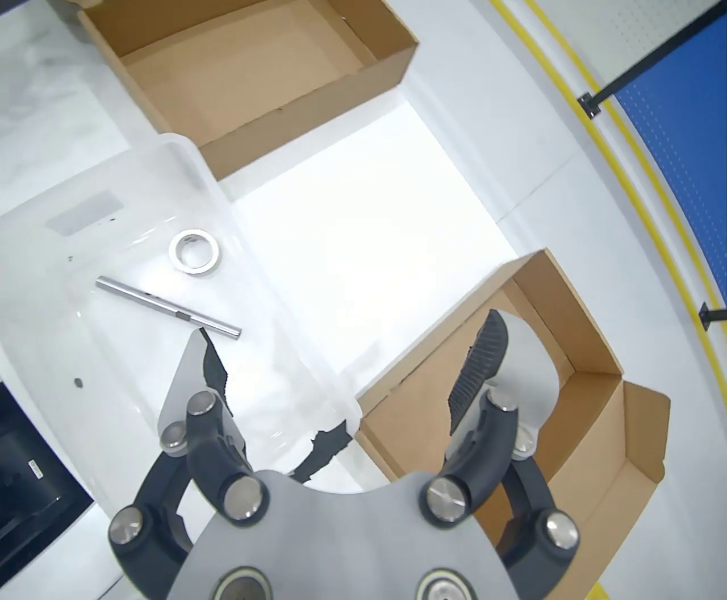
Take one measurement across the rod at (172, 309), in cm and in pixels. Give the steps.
Real span ≈ 15.4 cm
Endpoints: (96, 280), (240, 335)
Span in pixels = √((240 − 96)² + (335 − 280)²) = 154 px
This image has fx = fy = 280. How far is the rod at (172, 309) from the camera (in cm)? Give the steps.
Distance = focal length × real span / span in pixels = 280 × 15.4 / 154 = 28.0 cm
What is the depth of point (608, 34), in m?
1.032
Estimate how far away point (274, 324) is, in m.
0.315
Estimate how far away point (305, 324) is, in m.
0.322
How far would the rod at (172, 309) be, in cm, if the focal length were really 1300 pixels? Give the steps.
Distance = focal length × real span / span in pixels = 1300 × 15.4 / 154 = 130.0 cm
